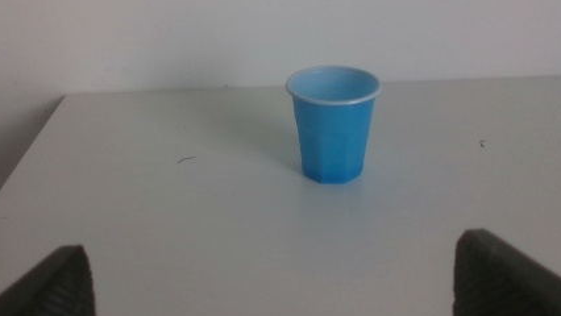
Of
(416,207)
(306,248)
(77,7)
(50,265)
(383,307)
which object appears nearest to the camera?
(50,265)

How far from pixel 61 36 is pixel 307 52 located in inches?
10.40

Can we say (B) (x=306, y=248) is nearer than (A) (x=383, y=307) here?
No

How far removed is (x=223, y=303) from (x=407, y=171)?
20.7cm

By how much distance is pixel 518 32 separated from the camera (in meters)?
0.64

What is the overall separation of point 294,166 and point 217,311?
0.18 meters

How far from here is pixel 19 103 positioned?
2.175 ft

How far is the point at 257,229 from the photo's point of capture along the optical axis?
0.43 metres

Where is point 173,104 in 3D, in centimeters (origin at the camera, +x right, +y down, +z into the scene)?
(-11.4, -5.7, 63.0)

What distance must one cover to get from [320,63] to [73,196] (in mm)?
305

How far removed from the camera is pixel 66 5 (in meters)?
0.61

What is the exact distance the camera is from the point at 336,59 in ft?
2.12

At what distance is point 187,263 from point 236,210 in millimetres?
69

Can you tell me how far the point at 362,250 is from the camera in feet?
1.34

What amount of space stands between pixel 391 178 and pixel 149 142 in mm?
224

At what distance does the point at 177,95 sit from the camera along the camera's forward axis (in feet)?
2.14

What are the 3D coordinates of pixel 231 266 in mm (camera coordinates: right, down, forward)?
(-33, 72, 397)

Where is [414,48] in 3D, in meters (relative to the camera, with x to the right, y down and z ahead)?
(0.144, -0.119, 0.643)

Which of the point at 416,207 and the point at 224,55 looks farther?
the point at 224,55

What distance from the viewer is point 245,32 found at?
0.63 m

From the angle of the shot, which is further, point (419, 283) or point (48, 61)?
point (48, 61)

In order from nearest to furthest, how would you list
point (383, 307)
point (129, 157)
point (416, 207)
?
point (383, 307) < point (416, 207) < point (129, 157)

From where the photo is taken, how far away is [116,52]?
63.6 cm
